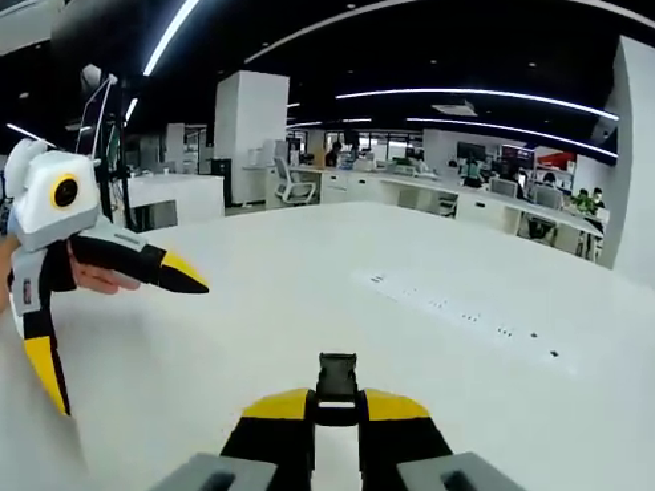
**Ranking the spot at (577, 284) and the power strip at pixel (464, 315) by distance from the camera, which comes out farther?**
the spot at (577, 284)

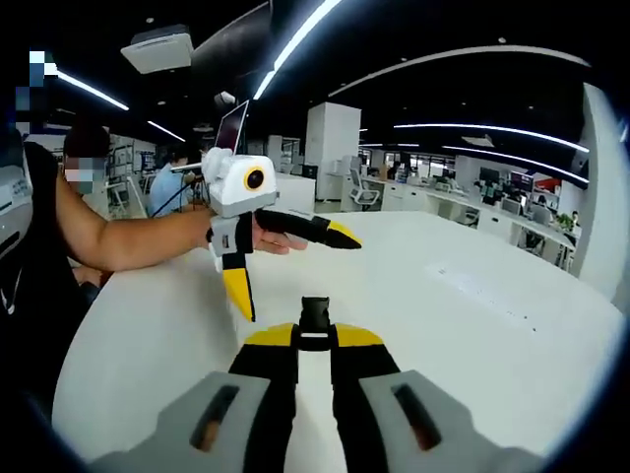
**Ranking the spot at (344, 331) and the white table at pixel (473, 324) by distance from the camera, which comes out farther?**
the white table at pixel (473, 324)

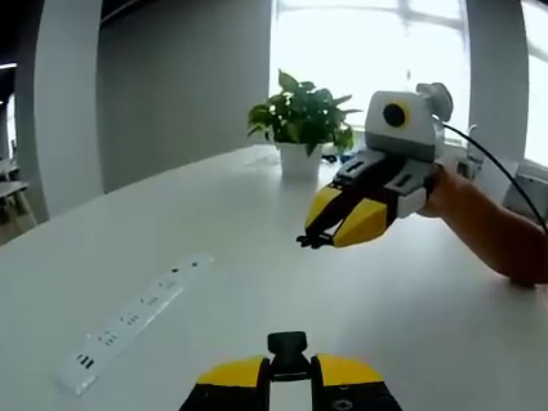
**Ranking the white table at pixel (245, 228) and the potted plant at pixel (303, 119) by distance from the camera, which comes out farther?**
the potted plant

